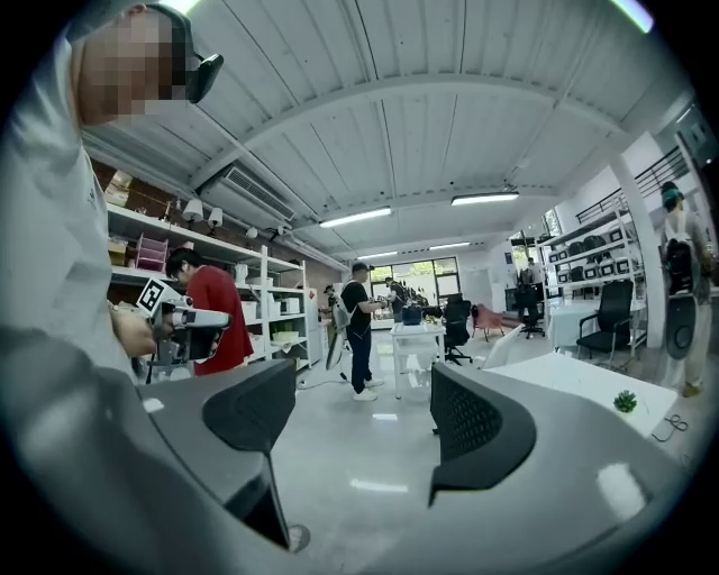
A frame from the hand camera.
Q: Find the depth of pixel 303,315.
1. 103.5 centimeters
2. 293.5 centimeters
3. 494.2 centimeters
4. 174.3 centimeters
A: 2. 293.5 centimeters
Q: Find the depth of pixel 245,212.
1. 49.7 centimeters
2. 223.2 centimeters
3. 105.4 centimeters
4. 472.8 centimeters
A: 2. 223.2 centimeters
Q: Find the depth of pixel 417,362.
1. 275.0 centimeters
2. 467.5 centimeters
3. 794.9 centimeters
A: 1. 275.0 centimeters
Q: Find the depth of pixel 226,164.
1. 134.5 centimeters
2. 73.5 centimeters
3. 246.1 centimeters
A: 1. 134.5 centimeters
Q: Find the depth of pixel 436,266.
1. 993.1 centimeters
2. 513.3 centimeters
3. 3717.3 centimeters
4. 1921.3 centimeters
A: 2. 513.3 centimeters
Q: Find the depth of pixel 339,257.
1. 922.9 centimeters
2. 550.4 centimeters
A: 2. 550.4 centimeters
